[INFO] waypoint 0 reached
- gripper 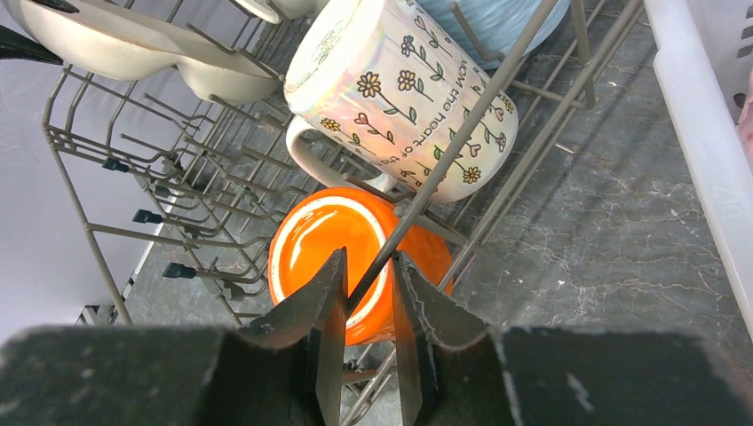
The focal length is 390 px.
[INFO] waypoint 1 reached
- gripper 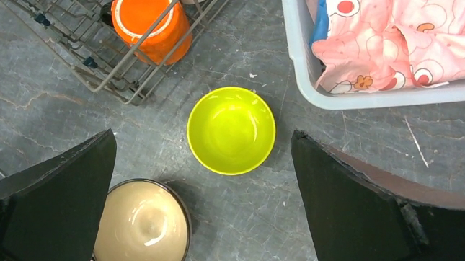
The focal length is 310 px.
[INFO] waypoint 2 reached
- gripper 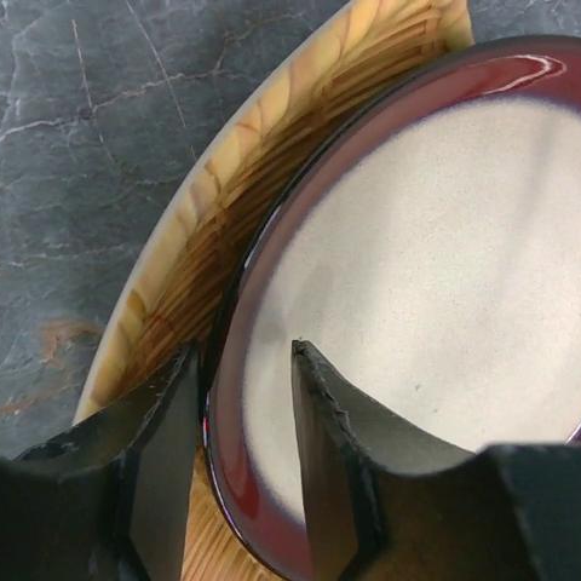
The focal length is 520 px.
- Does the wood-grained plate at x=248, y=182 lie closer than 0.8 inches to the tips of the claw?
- no
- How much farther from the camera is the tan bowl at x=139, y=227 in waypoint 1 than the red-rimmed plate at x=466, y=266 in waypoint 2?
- 9.9 inches
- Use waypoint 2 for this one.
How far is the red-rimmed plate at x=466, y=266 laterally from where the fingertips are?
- right by 3.0 inches
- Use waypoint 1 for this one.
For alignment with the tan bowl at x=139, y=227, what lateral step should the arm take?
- left by 3.6 inches
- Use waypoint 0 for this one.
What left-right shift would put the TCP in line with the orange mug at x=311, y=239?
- left by 1.2 inches
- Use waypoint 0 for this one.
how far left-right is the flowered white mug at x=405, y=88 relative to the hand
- right by 0.7 inches
